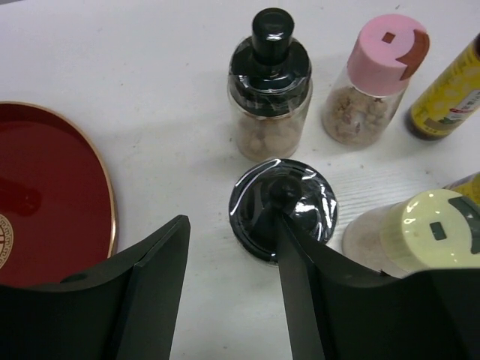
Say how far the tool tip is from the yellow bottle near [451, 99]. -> About 20.8 centimeters.
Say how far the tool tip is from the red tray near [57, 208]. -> About 23.1 centimeters.
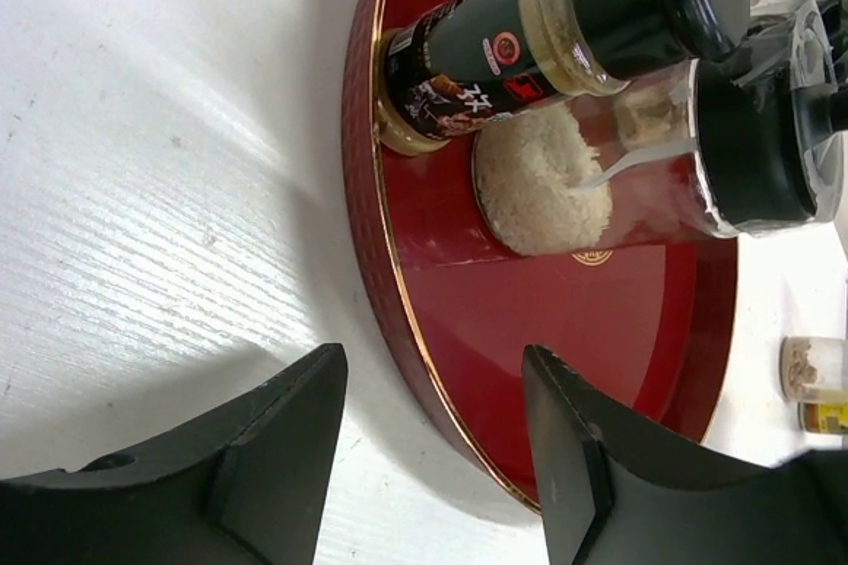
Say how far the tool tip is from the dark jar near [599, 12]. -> About 9.0 centimeters.
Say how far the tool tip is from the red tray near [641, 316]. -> About 20.2 centimeters.
